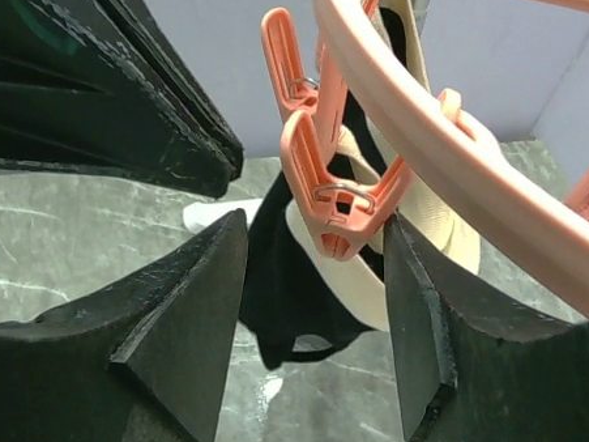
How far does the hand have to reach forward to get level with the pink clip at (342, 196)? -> Roughly 0.009 meters
